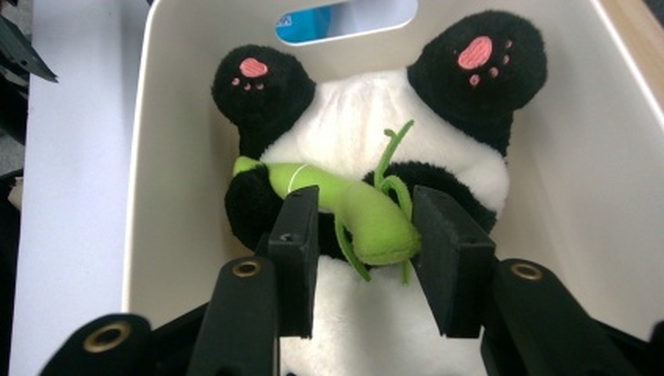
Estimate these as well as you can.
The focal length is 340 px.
Query: Is it the case that the surface at (x=631, y=196) is closer to the camera than the surface at (x=241, y=24)?
Result: Yes.
Query: In this picture, how far from the camera is the surface at (x=194, y=260)? Use m. A rough figure will do.
Result: 0.15 m.
Query: If you measured straight from the surface at (x=124, y=101) to the surface at (x=241, y=24) with a ruler, what would you get? Use m. A rough figure will do.
Result: 0.20 m.
Query: distance from camera to the surface at (x=375, y=68)? Use m. A rough figure will do.
Result: 0.23 m.
Query: Could you estimate how far the surface at (x=459, y=168) is from the camera? Use m. A rough figure will do.
Result: 0.13 m.
